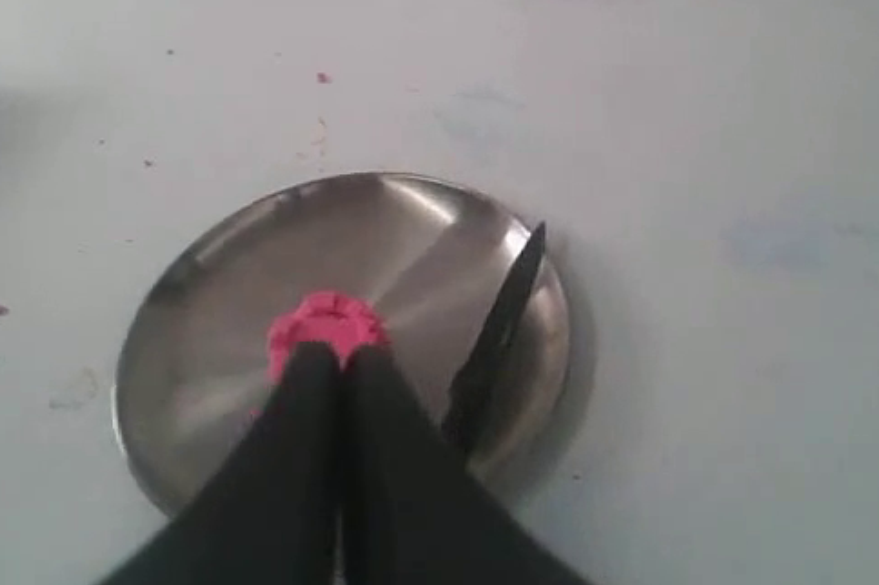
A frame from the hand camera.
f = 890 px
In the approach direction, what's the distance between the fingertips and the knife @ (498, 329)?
About 343 mm.
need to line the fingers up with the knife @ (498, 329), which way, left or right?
Right.
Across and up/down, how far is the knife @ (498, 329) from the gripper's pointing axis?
96 mm right, 191 mm down.
